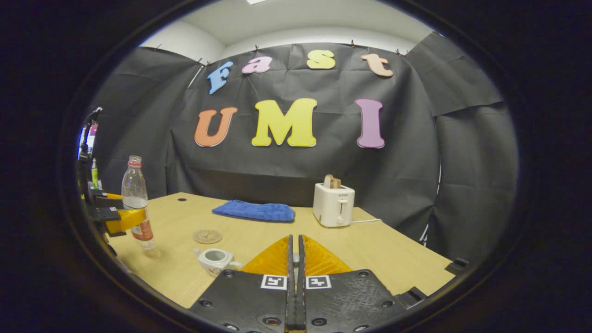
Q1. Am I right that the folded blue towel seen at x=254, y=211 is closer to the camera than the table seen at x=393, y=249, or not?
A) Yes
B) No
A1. B)

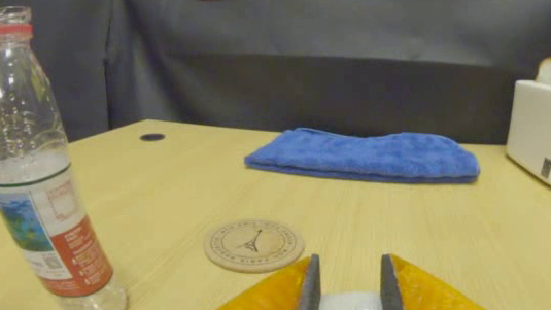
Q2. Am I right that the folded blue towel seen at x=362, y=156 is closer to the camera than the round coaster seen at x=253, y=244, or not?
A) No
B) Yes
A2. A)

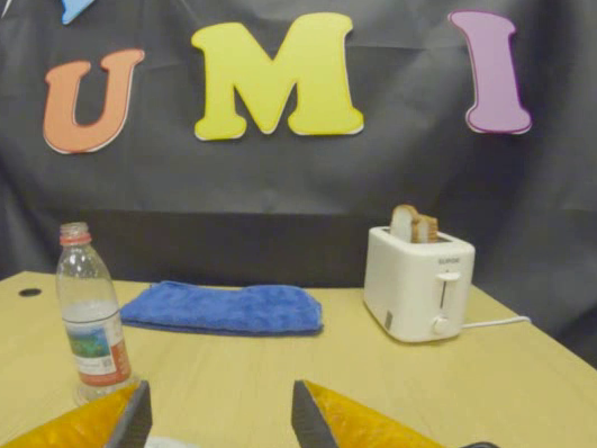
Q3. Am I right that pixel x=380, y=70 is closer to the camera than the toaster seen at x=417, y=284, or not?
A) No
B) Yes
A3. A)

